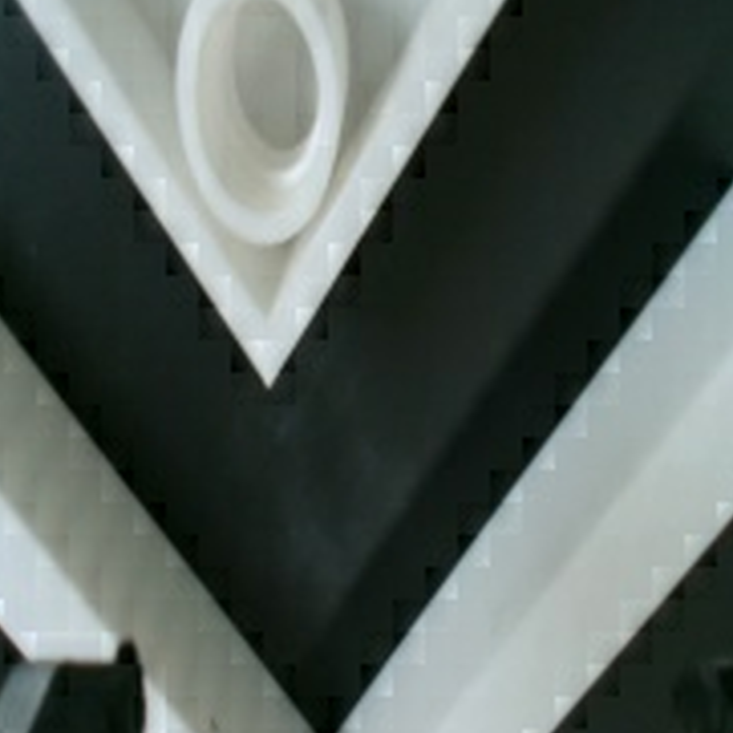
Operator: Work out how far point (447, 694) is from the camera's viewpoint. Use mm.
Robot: roughly 171 millimeters
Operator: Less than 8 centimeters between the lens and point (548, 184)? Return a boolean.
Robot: false
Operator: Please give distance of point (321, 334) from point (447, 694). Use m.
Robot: roughly 0.064 meters
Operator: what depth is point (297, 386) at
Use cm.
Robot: roughly 17.4 centimeters
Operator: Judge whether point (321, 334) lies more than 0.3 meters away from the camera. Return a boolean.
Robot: false
